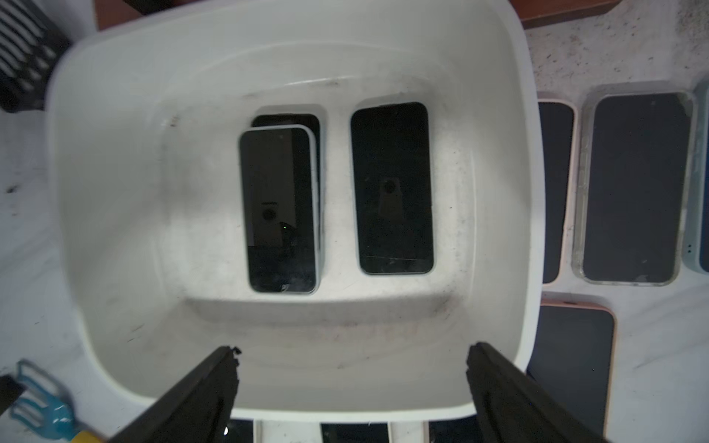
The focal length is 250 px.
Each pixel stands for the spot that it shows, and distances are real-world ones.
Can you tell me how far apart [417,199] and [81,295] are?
306 mm

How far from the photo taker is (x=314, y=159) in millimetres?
238

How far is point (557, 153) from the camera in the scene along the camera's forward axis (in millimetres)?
215

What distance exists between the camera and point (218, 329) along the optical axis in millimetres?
270

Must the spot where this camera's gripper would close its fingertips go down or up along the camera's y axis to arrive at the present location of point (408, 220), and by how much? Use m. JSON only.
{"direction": "up", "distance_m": 0.049}

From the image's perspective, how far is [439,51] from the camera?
0.21 meters

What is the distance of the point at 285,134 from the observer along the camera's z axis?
0.787ft

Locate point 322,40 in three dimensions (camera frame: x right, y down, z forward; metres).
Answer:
(-0.023, -0.137, 0.204)

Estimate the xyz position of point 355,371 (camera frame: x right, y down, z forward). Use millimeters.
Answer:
(5, 124, 215)

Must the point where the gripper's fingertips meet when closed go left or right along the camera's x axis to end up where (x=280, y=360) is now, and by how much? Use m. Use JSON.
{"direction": "left", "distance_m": 0.067}

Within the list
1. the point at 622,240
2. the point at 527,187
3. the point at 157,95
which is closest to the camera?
the point at 527,187

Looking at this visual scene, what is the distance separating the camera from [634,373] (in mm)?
226

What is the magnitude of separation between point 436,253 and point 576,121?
0.515 feet

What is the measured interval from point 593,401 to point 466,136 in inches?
10.01

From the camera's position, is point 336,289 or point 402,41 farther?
point 336,289

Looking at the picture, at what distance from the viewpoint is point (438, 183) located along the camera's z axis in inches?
9.38

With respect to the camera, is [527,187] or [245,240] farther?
[245,240]

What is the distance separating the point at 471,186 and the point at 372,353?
17.3 cm

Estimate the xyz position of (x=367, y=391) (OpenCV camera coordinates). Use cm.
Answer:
(1.4, 12.7, 19.5)

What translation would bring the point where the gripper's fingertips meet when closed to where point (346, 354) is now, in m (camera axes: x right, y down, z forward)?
(-0.004, 0.069, 0.140)

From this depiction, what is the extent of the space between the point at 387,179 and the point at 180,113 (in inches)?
9.22

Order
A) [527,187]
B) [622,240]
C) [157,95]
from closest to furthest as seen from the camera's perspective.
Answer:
[527,187] → [622,240] → [157,95]

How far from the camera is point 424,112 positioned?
225mm

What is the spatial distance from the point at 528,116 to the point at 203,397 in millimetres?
205

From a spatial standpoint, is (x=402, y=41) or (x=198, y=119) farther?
(x=198, y=119)

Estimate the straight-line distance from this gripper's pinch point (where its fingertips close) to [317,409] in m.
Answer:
0.12

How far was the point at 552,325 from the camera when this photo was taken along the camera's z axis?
227 millimetres
